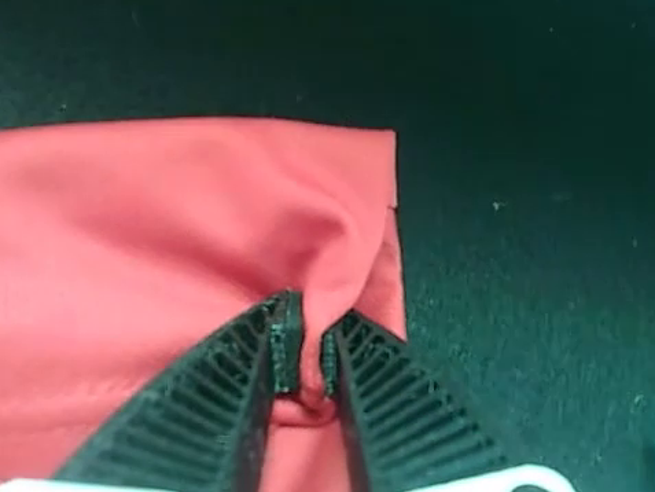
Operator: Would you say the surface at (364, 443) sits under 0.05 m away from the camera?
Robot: Nope.
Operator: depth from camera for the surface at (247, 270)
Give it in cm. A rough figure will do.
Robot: 13 cm.
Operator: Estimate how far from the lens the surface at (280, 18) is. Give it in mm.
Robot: 163 mm.
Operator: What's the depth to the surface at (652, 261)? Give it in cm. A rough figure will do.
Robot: 16 cm.
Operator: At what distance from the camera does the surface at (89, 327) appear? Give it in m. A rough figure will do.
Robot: 0.12 m.
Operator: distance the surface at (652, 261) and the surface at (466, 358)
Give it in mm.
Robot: 58 mm.
